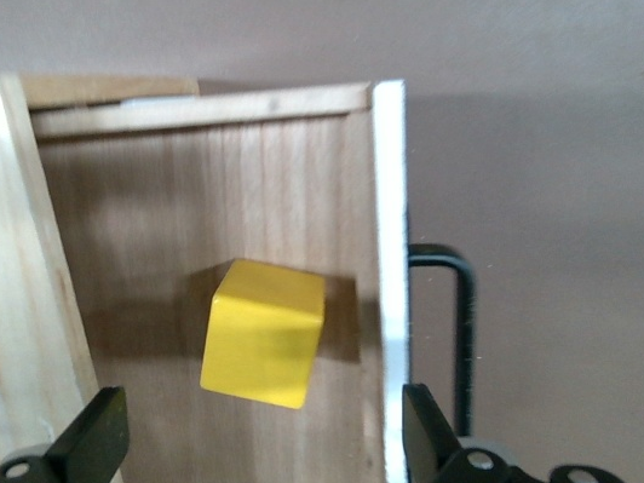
### What is the projected distance from the fingertips to the block at pixel [264, 332] along the approach direction, in centimeters? No need to be exact. Number only.
4

### What is the projected distance from the fingertips to the drawer at pixel [269, 202] along the approach direction, in centimeters? No need to be exact. Number only.
8

### What vertical correction in the tool frame aligns the tool tip with the drawer at pixel [269, 202], in centimeters? No need to be exact. Number only. Positive means up.
+6

